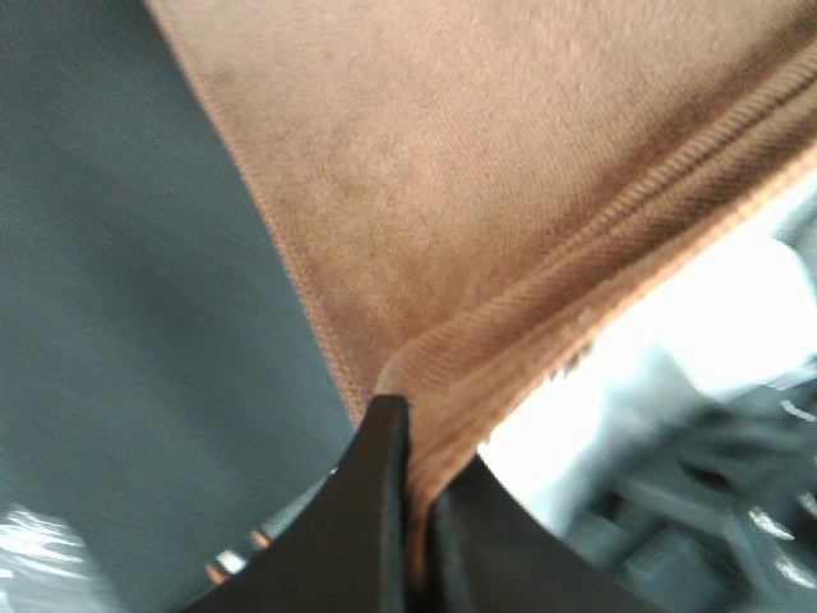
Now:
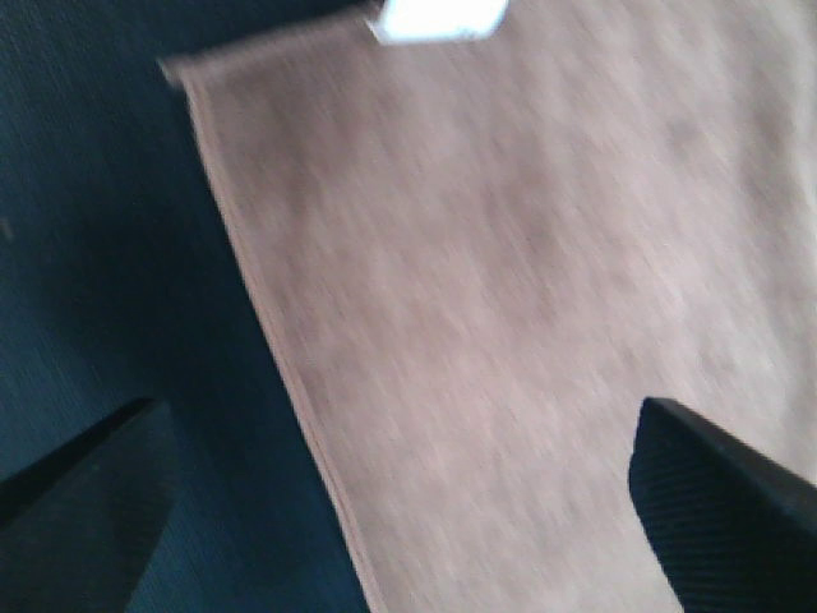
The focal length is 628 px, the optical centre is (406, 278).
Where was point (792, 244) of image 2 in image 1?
out of view
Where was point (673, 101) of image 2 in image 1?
out of view
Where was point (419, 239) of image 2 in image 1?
out of view
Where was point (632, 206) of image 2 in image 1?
out of view
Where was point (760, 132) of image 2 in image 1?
out of view
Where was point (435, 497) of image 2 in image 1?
out of view
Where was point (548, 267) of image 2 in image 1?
out of view
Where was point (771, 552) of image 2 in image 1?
on the gripper
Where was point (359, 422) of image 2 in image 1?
out of view
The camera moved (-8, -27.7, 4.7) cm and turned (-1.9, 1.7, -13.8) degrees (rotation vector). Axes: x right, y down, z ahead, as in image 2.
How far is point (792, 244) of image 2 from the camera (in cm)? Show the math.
Same point in image 1: out of view, so can't triangulate
Depth ~ 20.9 cm
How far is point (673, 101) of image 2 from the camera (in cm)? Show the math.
Same point in image 1: out of view, so can't triangulate
Depth ~ 18.8 cm
